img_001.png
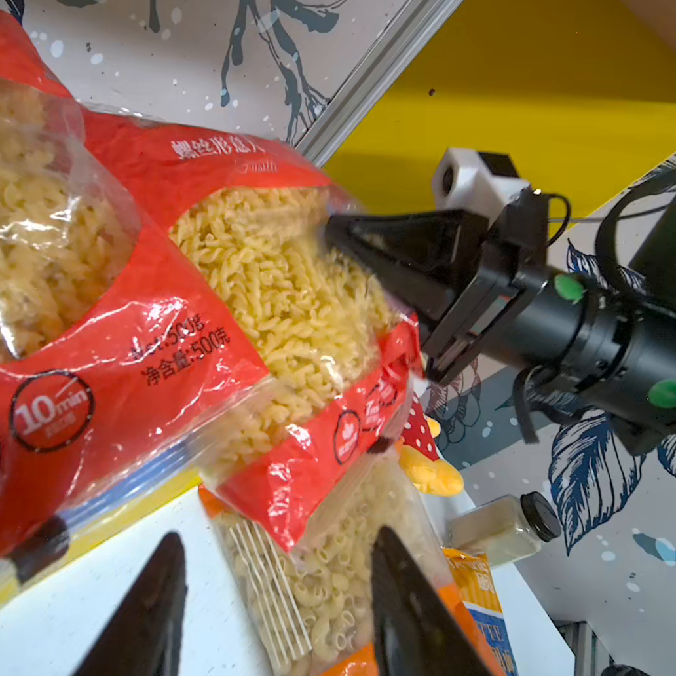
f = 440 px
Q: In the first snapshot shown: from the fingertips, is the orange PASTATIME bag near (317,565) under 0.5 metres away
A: Yes
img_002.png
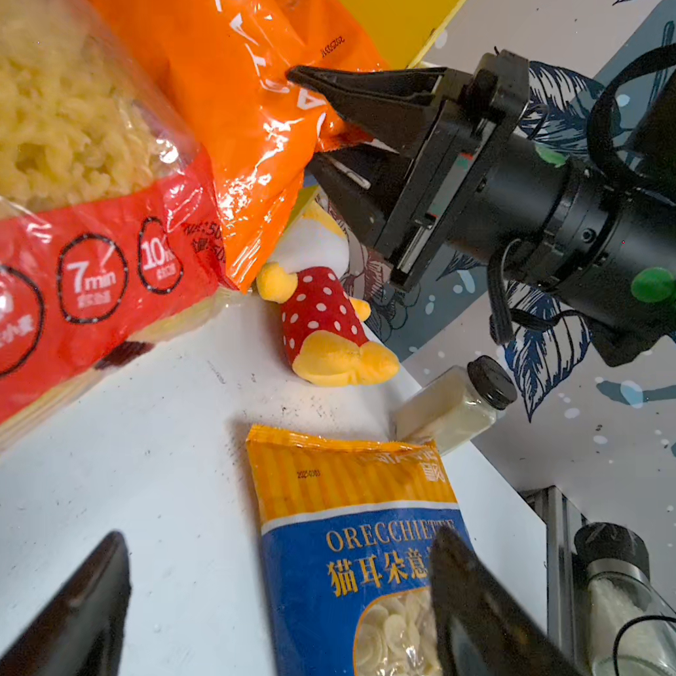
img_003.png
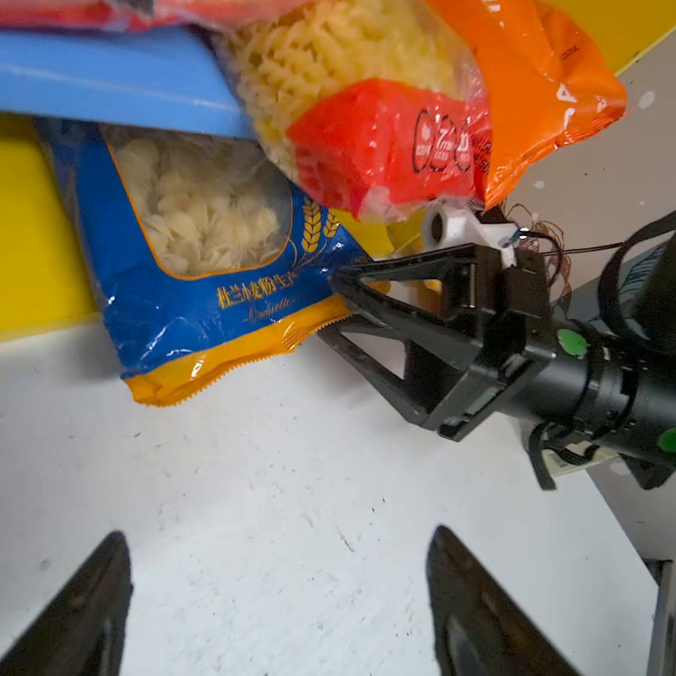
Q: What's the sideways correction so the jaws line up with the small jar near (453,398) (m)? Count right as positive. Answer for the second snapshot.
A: 0.152
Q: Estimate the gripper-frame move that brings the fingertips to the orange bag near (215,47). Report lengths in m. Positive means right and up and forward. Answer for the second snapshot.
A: [-0.023, 0.091, 0.148]
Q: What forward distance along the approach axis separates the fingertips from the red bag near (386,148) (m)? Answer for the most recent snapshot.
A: 0.083
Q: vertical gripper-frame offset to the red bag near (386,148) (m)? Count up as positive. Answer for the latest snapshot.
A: 0.063
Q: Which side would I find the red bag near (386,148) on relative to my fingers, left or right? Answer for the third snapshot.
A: right
